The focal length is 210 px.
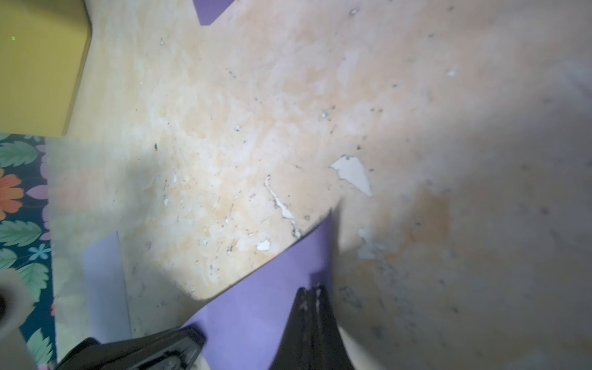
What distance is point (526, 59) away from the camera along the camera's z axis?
6.1cm

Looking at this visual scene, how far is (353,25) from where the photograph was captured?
8.8 centimetres

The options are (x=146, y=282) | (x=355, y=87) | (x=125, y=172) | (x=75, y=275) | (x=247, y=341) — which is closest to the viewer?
(x=355, y=87)

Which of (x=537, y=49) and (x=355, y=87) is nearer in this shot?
(x=537, y=49)

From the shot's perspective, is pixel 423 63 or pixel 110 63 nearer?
pixel 423 63

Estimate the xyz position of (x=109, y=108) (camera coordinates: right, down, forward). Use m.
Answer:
(-0.227, -0.077, 0.239)

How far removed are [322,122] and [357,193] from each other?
3.5 centimetres

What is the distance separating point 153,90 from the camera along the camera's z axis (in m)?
0.182

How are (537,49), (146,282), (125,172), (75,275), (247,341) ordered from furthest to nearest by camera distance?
(75,275)
(125,172)
(146,282)
(247,341)
(537,49)

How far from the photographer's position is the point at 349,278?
9.1 centimetres

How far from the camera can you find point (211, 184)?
0.141 meters

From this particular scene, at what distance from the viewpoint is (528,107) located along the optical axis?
0.061m

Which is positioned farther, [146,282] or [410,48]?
[146,282]

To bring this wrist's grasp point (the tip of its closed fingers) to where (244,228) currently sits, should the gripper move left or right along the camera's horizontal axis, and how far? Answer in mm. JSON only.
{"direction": "left", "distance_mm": 38}

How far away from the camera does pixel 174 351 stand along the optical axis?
0.134 metres

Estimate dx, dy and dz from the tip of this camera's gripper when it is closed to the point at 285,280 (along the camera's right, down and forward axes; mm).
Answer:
(-10, -3, 12)

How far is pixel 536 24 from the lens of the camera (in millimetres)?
60

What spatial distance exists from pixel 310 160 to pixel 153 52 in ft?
0.606

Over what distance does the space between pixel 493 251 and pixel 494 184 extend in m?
0.020

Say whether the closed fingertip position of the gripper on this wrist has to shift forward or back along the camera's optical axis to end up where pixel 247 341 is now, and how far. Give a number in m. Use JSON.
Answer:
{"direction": "forward", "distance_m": 0.029}

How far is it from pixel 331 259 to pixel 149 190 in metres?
0.184

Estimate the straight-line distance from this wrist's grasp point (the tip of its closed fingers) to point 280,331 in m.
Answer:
0.033

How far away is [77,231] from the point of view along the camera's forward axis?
320 mm

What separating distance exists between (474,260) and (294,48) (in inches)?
4.39

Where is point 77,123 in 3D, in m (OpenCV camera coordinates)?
(-0.340, -0.079, 0.308)

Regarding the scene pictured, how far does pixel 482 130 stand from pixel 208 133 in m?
0.145

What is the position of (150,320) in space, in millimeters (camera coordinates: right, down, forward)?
(-147, 123, 195)
